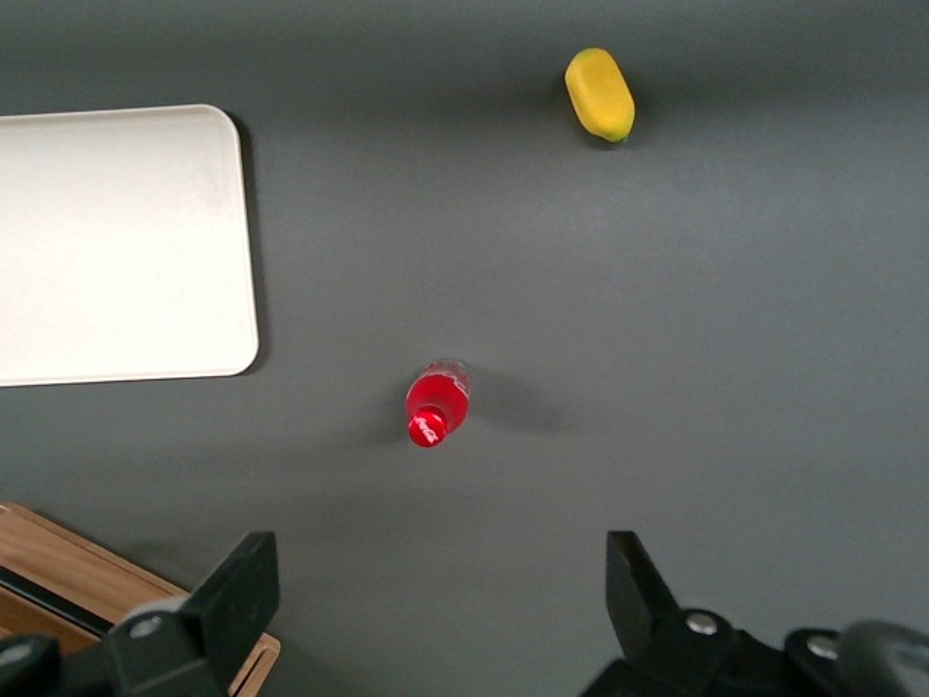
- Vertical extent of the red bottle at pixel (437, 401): 18.8 centimetres
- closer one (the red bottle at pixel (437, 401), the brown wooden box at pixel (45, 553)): the red bottle
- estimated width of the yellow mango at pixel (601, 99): 5.0 centimetres
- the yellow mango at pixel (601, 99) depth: 50.3 centimetres
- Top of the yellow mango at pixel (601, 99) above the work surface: 5.0 centimetres
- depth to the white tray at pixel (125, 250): 57.0 centimetres
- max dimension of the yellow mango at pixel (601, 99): 8.6 centimetres
